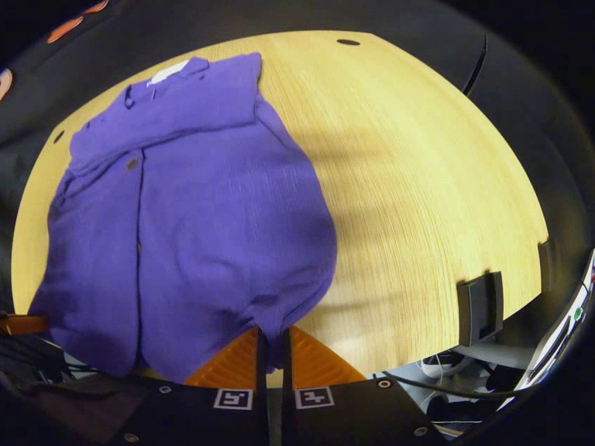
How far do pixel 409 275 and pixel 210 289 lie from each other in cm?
17.1

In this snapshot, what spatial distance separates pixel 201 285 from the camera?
172 millimetres

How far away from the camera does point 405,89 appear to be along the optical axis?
26.2 centimetres

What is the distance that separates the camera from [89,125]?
300 mm

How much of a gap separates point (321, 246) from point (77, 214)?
31.7 centimetres

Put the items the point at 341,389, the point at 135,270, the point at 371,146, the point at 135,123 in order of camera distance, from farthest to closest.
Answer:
1. the point at 135,123
2. the point at 371,146
3. the point at 135,270
4. the point at 341,389

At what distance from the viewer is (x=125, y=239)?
0.614 ft

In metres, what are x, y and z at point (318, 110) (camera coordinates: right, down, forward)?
(0.030, -0.156, 0.248)

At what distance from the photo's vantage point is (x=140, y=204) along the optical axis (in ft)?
0.666

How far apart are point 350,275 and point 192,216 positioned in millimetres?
153

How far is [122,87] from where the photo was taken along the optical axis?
1.215ft

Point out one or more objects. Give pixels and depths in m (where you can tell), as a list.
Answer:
- dark bracket (479, 306)
- garment (194, 215): 0.197 m

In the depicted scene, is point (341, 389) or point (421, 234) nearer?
point (341, 389)

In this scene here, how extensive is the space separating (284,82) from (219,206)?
24.2 cm

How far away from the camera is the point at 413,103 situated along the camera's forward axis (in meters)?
0.249

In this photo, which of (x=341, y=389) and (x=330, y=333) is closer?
(x=341, y=389)

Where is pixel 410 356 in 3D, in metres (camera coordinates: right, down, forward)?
(0.107, 0.130, 0.151)

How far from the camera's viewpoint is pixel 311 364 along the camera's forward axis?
0.302ft
